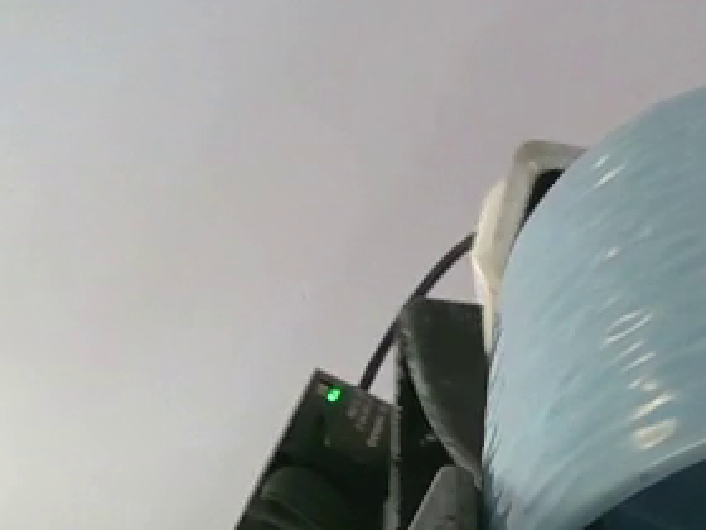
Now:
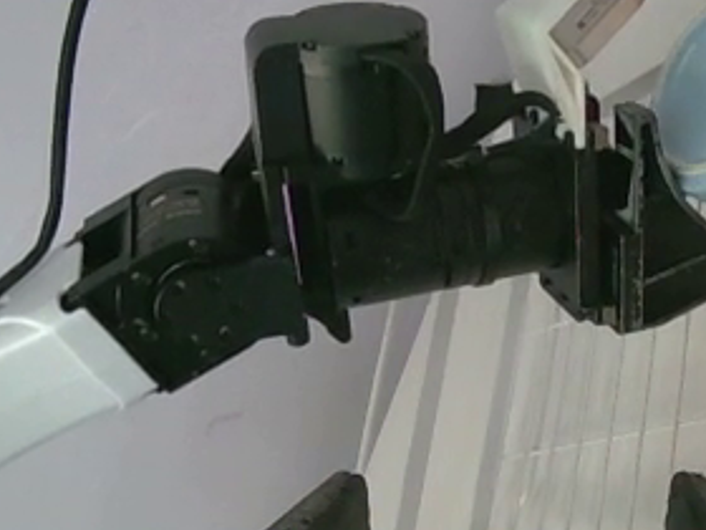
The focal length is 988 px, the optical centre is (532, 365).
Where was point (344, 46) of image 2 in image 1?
moved
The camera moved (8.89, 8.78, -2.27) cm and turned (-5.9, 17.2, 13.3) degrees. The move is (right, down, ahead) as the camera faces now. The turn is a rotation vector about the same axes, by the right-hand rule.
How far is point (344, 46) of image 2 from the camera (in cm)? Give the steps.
Same point in image 1: it moved, so can't triangulate
Depth ≈ 35.7 cm
